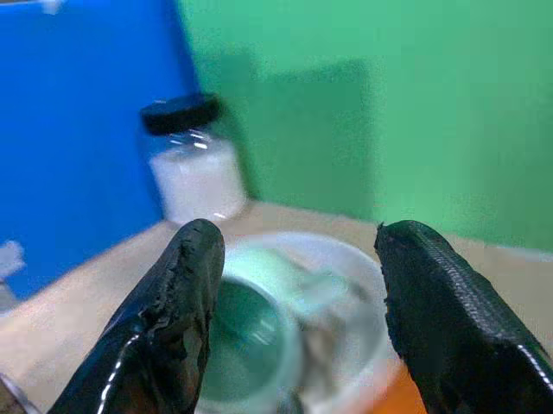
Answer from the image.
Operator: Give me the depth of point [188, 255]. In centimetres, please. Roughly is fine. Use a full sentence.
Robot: Point [188, 255] appears at a camera distance of 8cm.
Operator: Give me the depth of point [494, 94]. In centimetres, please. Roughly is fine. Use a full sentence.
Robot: Point [494, 94] appears at a camera distance of 28cm.
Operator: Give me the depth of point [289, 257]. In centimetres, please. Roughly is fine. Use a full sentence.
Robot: Point [289, 257] appears at a camera distance of 28cm.
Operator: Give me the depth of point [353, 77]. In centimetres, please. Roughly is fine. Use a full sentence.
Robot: Point [353, 77] appears at a camera distance of 34cm.
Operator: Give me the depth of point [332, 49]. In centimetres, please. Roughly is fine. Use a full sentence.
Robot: Point [332, 49] appears at a camera distance of 34cm.
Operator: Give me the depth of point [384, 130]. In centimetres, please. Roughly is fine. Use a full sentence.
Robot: Point [384, 130] appears at a camera distance of 35cm.
